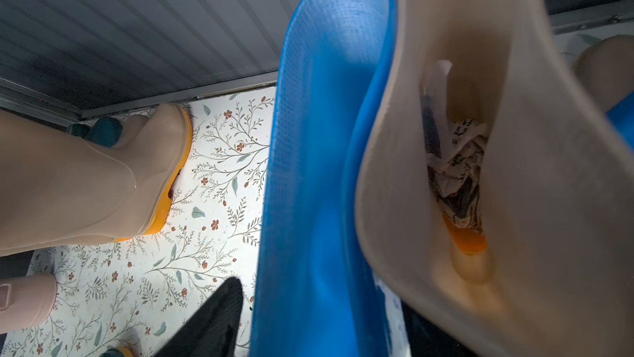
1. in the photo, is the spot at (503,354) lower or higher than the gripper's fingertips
lower
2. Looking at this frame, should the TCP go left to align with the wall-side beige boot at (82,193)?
yes
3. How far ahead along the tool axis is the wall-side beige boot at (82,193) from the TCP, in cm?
20
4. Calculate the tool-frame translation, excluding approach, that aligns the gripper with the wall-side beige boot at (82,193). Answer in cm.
33 to the left, then 10 down
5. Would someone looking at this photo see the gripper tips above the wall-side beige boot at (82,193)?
no
